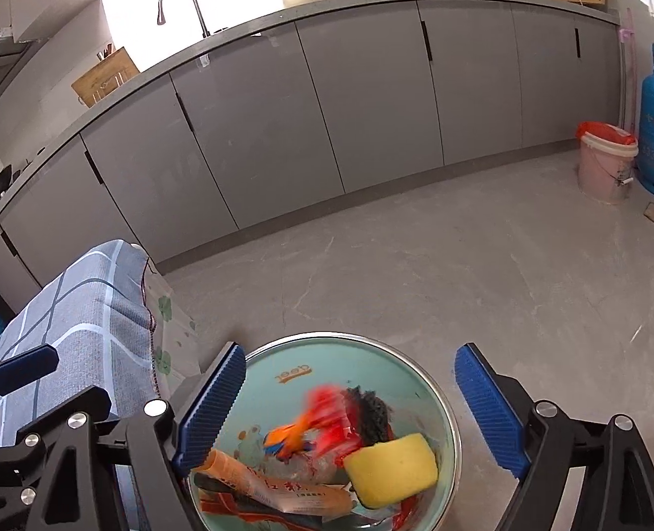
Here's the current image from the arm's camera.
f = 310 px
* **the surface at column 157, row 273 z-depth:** 21.7 inches
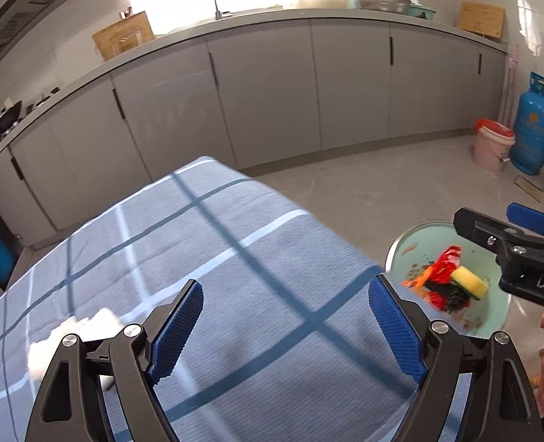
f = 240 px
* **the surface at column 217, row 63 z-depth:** 31.8 inches
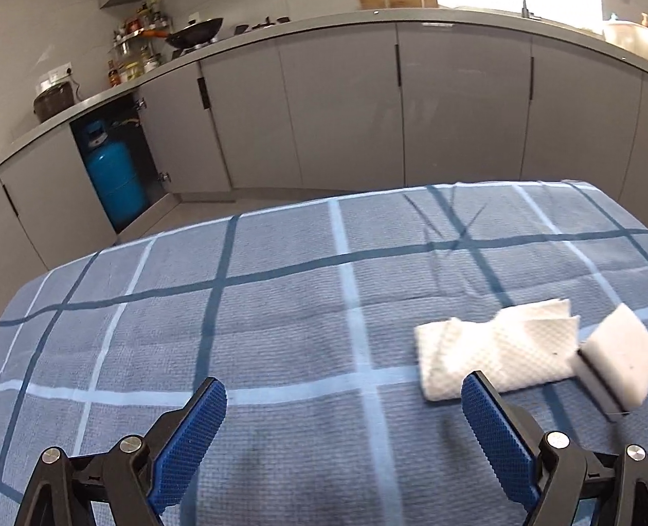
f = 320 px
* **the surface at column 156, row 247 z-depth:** 12.5 inches
